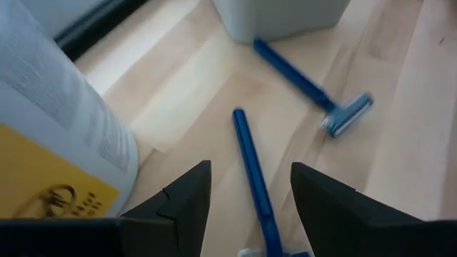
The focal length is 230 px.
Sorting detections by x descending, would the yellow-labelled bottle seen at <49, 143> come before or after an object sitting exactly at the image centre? after
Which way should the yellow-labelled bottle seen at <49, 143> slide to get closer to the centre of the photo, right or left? right
